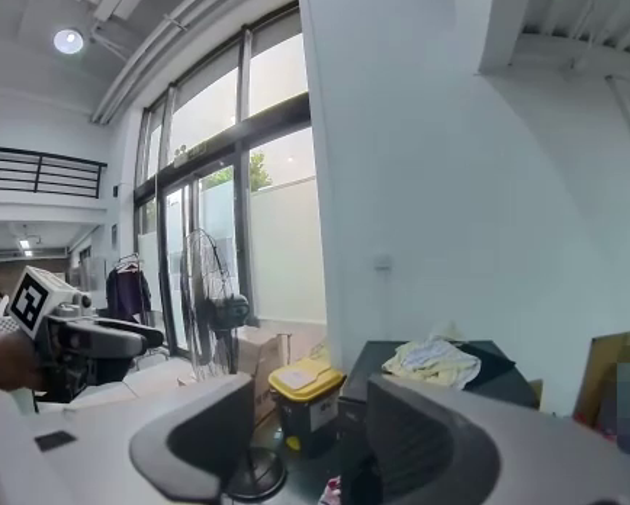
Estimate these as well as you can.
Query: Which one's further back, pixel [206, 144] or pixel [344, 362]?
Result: The more distant is pixel [206, 144].
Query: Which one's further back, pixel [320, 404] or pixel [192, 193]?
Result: The more distant is pixel [192, 193].
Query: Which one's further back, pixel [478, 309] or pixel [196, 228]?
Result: The more distant is pixel [196, 228].
